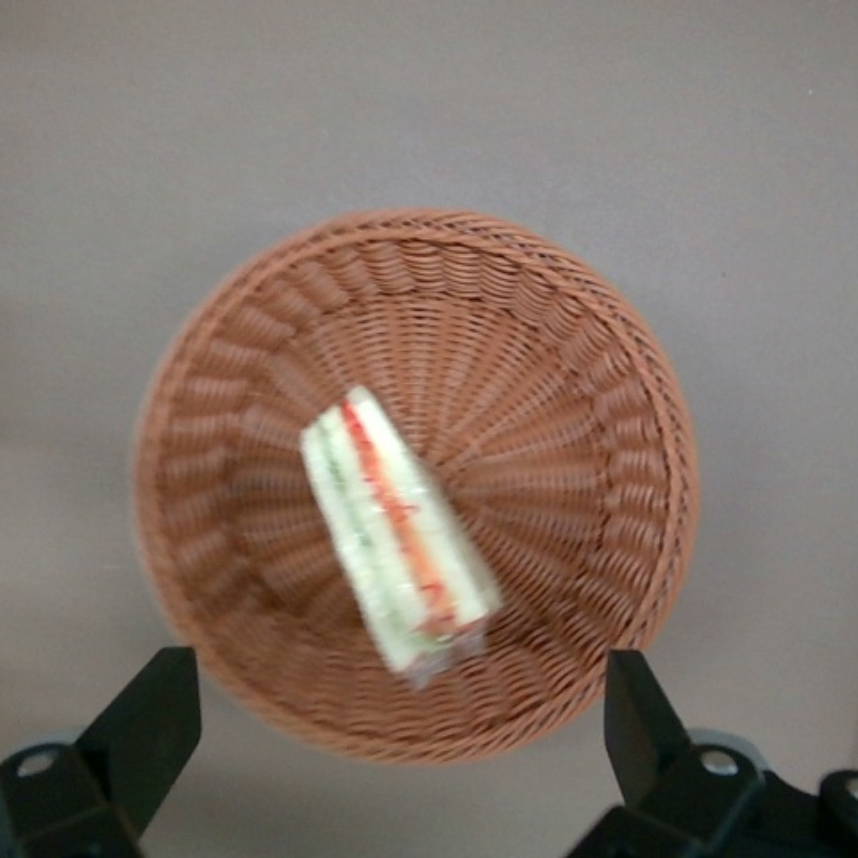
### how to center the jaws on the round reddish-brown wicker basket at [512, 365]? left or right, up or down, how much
I'd say 0.043 meters right and 0.055 meters up.

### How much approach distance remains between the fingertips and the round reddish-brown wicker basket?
The round reddish-brown wicker basket: 0.239 meters.

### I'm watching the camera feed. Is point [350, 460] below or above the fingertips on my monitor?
In the camera image, point [350, 460] is above the fingertips.

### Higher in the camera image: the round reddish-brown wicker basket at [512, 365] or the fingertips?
The round reddish-brown wicker basket at [512, 365] is higher in the camera image.

